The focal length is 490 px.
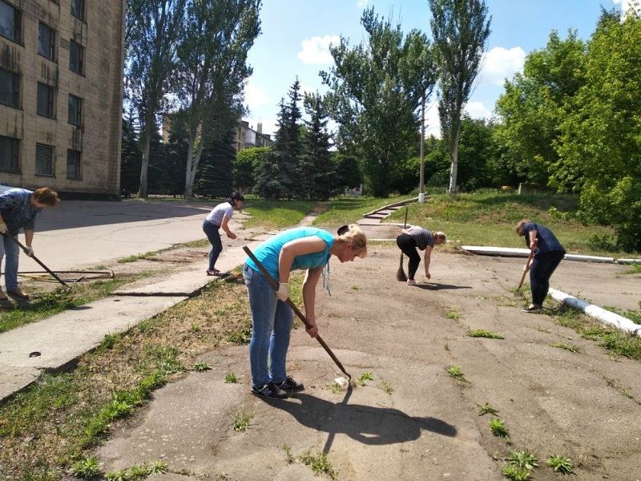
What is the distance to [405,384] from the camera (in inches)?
173

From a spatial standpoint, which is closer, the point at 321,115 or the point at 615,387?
the point at 615,387

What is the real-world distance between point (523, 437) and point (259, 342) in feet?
6.86

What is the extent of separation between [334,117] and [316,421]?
116ft

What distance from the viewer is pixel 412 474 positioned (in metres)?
3.00

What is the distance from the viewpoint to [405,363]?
16.2ft

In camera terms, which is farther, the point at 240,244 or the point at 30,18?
the point at 30,18

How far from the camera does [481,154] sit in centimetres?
4041

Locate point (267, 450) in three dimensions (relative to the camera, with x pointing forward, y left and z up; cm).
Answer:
(316, 34, -136)

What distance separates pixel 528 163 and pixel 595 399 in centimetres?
2895

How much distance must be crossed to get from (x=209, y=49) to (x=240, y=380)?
34.0 meters

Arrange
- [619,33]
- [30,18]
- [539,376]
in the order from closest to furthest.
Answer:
1. [539,376]
2. [619,33]
3. [30,18]

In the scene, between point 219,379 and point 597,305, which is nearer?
point 219,379

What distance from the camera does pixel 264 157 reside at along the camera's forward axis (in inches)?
1467

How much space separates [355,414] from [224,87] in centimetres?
3472

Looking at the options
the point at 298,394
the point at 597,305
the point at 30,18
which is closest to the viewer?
the point at 298,394

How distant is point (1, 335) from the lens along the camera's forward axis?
15.7 feet

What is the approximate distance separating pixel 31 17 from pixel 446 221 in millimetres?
22460

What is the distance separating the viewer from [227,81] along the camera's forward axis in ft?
117

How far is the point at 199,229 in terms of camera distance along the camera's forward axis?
699 inches

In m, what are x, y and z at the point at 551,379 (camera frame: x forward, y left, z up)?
(4.74, -2.23, -1.34)

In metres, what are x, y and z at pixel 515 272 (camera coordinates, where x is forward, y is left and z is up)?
(11.74, -4.67, -0.76)

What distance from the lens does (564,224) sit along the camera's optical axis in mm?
22547
